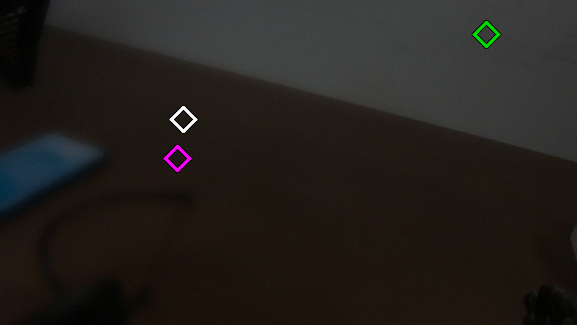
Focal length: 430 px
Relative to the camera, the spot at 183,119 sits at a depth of 531 millimetres.
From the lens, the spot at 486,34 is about 516 millimetres away.
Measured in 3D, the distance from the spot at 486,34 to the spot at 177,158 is 406 millimetres.
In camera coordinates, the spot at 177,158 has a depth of 455 millimetres.
